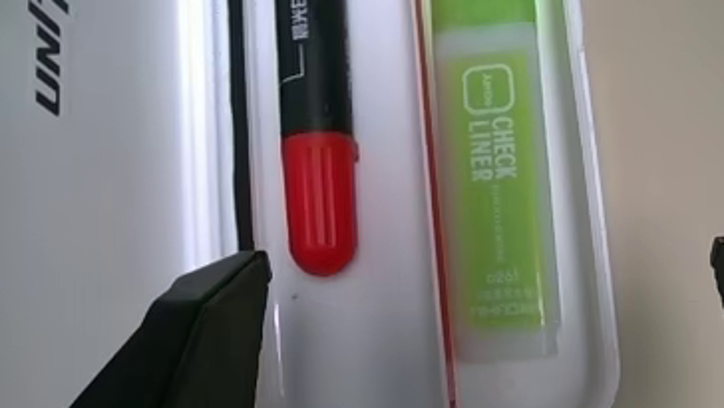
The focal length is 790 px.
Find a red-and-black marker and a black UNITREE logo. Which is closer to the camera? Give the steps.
Red-and-black marker: pixel (319, 146), depth ≈ 18.1 cm
Black UNITREE logo: pixel (48, 6), depth ≈ 14.8 cm
Depths: 14.8 < 18.1
Answer: black UNITREE logo
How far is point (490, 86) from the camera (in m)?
0.178
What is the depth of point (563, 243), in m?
0.181
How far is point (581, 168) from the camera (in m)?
0.184
